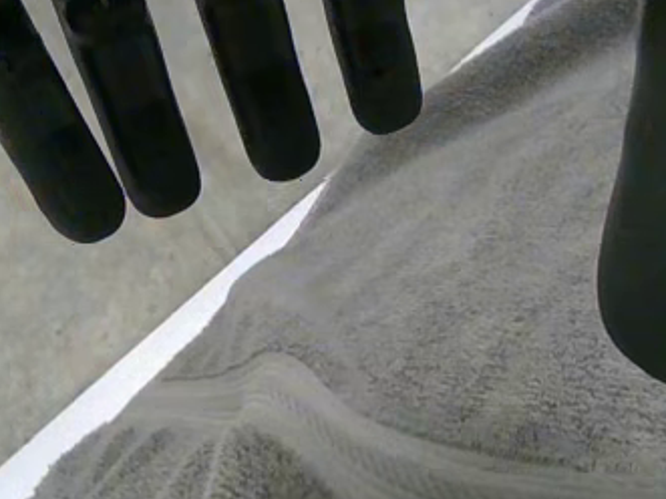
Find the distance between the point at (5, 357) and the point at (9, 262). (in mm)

About 73 mm.

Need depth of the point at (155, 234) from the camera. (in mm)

About 670 mm.

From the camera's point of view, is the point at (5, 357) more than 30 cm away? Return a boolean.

True

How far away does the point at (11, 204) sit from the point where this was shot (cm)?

About 61.5 cm.

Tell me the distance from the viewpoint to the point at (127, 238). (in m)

About 0.658 m.

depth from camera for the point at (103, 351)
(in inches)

About 25.2 in.

